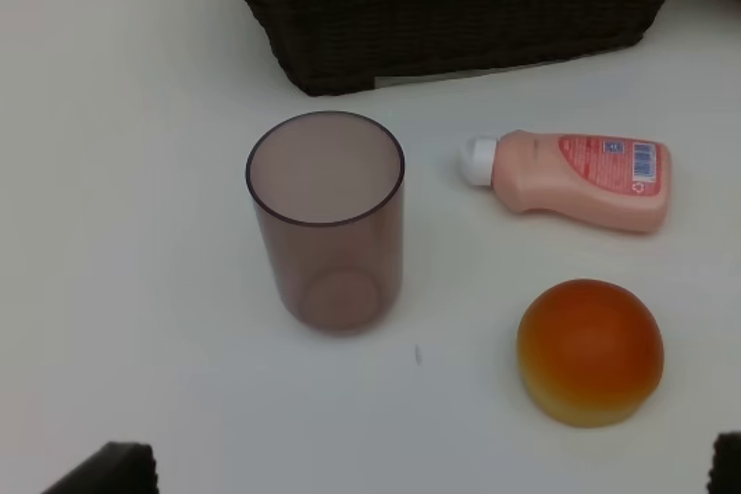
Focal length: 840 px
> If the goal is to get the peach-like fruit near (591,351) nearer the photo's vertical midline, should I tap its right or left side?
right
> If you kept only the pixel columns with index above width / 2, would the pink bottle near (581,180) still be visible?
yes
